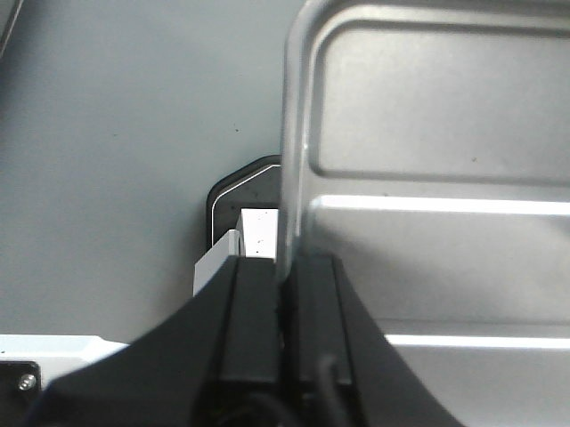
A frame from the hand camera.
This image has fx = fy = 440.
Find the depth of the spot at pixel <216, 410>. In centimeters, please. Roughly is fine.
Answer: That's 8 cm.
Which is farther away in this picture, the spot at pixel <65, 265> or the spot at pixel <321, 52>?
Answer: the spot at pixel <65, 265>
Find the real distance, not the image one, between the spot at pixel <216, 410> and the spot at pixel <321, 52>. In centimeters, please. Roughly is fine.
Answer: ~8 cm
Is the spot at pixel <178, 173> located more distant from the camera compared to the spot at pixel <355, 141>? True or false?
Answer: True
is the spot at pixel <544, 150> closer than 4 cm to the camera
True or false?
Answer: False
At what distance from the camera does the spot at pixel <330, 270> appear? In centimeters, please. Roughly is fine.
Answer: Roughly 11 cm from the viewpoint.
